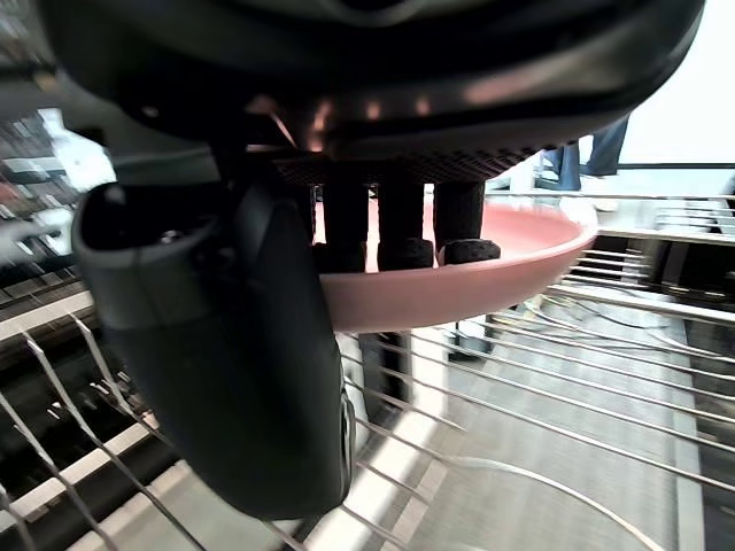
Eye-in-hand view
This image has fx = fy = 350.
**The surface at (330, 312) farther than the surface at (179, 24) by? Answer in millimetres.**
The surface at (330, 312) sits 46 millimetres further back.

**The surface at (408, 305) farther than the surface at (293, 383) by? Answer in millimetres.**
The surface at (408, 305) sits 27 millimetres further back.

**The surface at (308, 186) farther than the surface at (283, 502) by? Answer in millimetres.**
The surface at (308, 186) sits 29 millimetres further back.

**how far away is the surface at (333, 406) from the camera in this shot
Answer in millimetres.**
I'd estimate 73 millimetres.

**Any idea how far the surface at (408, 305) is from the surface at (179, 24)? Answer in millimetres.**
Somewhere around 67 millimetres.

